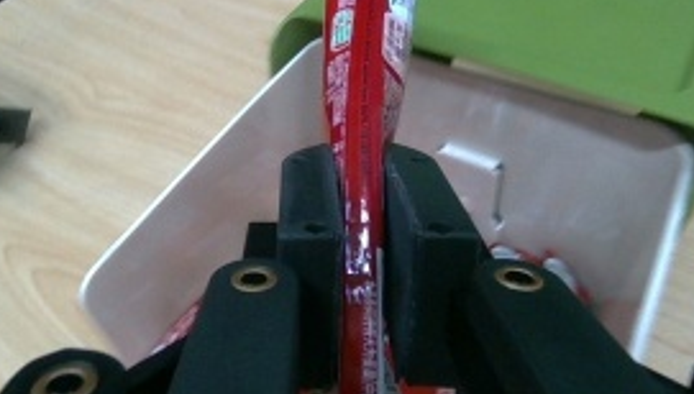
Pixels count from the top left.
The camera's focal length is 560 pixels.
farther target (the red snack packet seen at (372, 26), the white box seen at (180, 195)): The white box
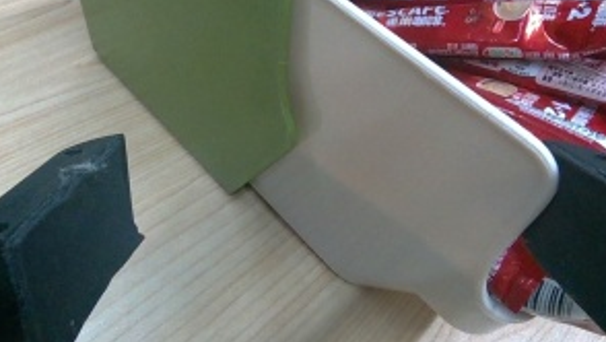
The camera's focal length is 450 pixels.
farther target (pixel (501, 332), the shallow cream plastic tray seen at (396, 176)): Pixel (501, 332)
